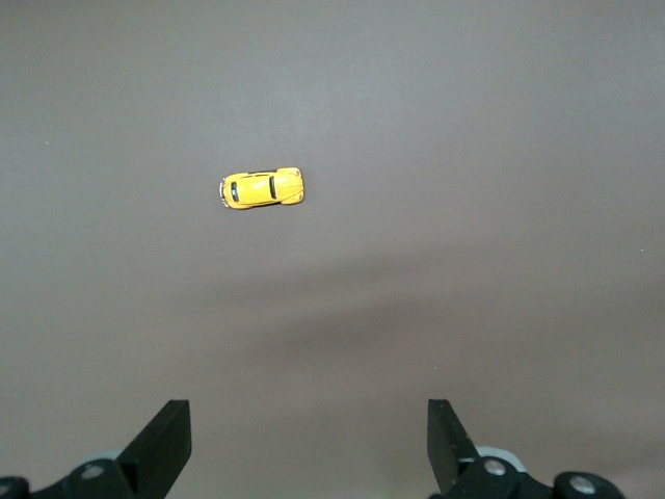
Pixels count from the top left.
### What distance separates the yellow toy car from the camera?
52.8 cm

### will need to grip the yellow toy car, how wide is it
4.3 cm

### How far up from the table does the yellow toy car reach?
3.0 cm

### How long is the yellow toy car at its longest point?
11.3 cm

